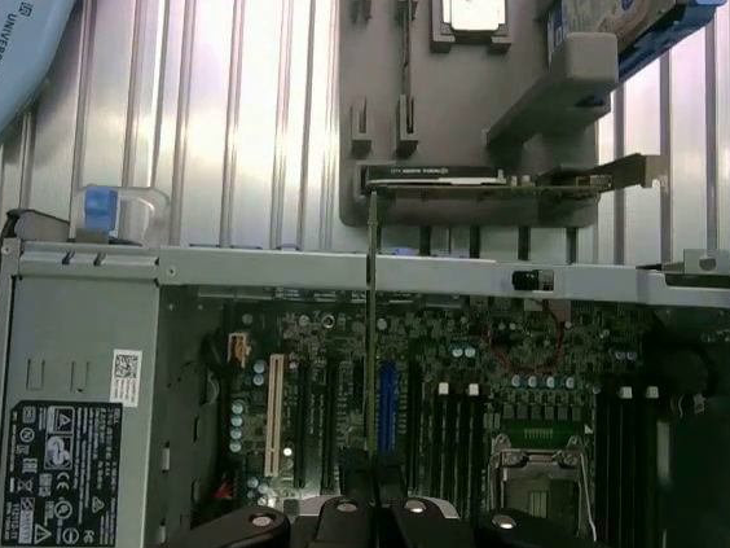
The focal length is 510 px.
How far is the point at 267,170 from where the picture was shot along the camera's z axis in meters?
0.403

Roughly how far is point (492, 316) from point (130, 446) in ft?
0.859

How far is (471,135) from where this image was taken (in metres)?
0.410

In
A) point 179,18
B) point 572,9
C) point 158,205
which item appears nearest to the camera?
point 158,205

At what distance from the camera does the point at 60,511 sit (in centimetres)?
22.0

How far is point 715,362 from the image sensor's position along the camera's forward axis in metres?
0.339

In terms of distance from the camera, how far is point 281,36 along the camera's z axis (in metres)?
0.413

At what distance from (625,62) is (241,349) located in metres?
0.309

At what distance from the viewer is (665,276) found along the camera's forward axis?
26.2 cm

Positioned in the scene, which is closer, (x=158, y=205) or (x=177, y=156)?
(x=158, y=205)

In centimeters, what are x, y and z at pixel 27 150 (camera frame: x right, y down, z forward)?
(-26.5, -9.7, 38.7)

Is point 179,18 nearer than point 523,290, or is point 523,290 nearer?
point 523,290

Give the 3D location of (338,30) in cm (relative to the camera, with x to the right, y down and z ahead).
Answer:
(-2.2, -20.0, 41.8)

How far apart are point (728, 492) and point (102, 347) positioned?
37.6 centimetres

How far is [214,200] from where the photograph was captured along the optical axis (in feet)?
1.305

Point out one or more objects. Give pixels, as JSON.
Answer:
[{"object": "ram", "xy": [372, 310]}]

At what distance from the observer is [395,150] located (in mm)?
401

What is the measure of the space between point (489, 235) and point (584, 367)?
12.4 cm
